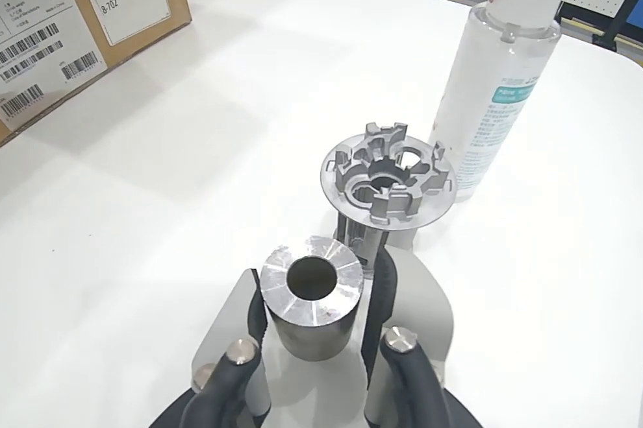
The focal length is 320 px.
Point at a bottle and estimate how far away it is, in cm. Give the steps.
Pixel: (503, 85)
Endpoints: (463, 32), (542, 73)
Apparent span = √((542 − 463)² + (73 − 32)²) = 89 px
Real span ≈ 3.8 cm
Distance from the camera = focal length × real span ÷ apparent span = 320 × 3.8 ÷ 89 = 13.7 cm
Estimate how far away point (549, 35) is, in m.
0.11
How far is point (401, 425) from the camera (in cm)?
7.2
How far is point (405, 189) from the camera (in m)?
0.12
